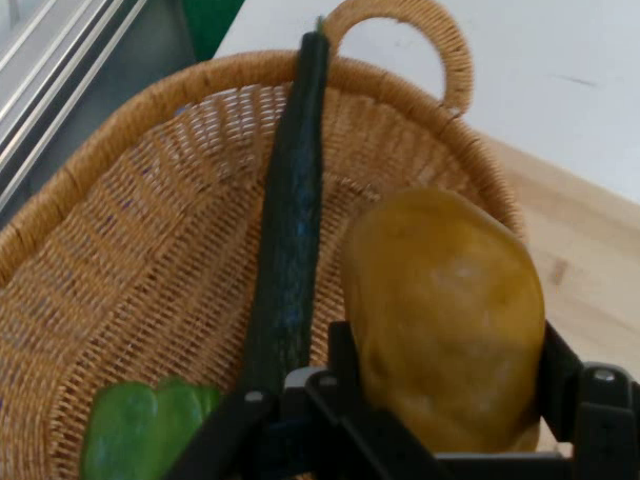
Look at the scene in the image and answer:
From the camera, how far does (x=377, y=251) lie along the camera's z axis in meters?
0.167

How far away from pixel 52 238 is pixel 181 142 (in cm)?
10.4

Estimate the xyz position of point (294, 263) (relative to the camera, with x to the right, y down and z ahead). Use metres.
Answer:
(-0.014, 0.013, 0.356)

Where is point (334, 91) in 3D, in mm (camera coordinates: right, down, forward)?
(9, -98, 418)

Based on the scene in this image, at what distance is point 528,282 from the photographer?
163mm

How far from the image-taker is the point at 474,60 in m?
0.531

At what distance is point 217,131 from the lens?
434mm

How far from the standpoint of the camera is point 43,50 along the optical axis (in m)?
0.553

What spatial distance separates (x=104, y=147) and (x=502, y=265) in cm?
28.6

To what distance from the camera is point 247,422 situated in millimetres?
121

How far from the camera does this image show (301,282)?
0.354m

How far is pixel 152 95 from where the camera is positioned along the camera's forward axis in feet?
1.286

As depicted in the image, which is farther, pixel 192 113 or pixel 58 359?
pixel 192 113

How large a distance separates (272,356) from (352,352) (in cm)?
18.2

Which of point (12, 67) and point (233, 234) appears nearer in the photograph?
point (233, 234)

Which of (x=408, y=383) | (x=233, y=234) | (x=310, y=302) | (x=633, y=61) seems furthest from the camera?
(x=633, y=61)

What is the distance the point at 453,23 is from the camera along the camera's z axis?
0.374 meters

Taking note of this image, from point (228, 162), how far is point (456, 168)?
0.510 feet

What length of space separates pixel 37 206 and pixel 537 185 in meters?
0.333

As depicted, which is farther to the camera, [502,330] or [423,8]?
[423,8]

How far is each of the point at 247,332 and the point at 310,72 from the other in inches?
6.25

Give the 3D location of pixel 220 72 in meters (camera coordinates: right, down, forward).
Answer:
(-0.063, -0.107, 0.407)

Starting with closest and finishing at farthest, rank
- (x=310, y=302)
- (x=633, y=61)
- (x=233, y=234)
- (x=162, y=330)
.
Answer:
(x=310, y=302)
(x=162, y=330)
(x=233, y=234)
(x=633, y=61)
